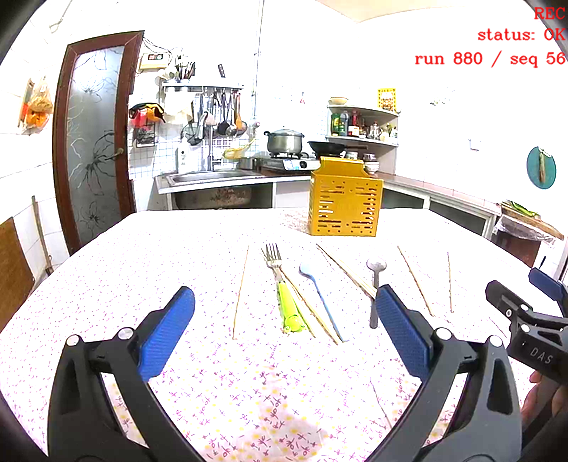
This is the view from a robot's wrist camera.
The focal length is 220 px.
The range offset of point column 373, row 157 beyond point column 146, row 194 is seventy-four centimetres.
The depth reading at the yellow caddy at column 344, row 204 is forty-four centimetres.
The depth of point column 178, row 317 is nine centimetres.
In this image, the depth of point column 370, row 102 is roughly two hundred two centimetres.
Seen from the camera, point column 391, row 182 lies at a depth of one hundred fifty centimetres.
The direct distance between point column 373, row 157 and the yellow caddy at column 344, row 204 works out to one hundred ninety-one centimetres.
